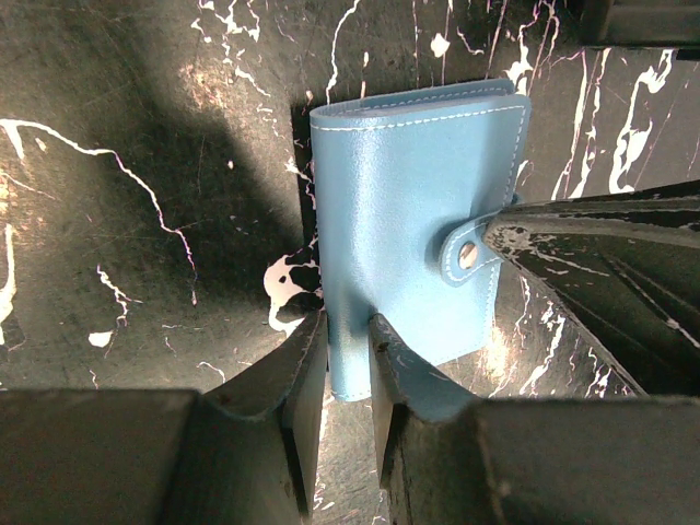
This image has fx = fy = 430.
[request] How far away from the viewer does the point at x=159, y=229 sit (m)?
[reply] 0.12
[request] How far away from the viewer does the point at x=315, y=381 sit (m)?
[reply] 0.11
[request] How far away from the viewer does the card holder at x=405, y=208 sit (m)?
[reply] 0.13
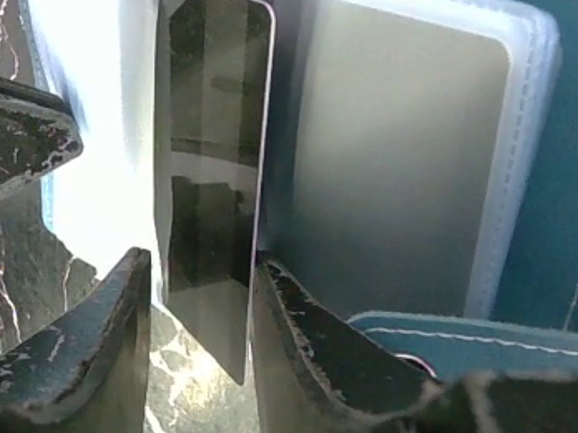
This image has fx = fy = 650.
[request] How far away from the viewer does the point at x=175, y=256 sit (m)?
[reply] 0.16
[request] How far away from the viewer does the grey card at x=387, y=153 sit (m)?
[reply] 0.12
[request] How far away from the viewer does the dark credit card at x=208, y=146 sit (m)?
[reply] 0.14
